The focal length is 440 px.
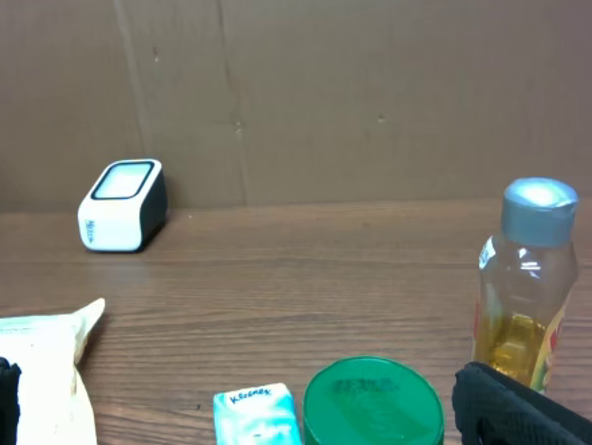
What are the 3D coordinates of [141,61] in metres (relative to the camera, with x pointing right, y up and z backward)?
(-0.213, 0.223, -0.580)

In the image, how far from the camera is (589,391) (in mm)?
316

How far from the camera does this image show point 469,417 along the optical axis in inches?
3.70

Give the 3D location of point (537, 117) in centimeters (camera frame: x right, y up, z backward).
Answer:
(28.8, 12.6, -55.5)

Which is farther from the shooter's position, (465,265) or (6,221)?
(6,221)

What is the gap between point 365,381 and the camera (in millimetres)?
221

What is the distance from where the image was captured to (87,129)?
0.633m

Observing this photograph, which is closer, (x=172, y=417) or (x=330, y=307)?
(x=172, y=417)

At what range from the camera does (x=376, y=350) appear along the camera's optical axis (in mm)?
360

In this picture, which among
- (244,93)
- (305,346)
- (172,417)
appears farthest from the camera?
(244,93)

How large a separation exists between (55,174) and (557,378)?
69.8 cm

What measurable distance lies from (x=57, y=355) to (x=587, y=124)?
0.619m

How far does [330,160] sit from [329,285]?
0.723 feet

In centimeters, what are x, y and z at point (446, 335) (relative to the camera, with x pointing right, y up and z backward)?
(12.1, -9.2, -37.1)

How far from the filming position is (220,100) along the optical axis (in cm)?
59.0

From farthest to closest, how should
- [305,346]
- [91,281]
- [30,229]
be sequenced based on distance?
[30,229]
[91,281]
[305,346]

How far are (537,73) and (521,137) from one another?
76 mm

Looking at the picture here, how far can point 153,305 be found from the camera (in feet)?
1.421

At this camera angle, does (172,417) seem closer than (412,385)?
No

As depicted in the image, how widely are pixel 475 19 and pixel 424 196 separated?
221 mm

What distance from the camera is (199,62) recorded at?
57.2cm

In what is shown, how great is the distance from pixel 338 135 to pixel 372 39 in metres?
0.122

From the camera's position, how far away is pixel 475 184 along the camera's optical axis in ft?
1.967
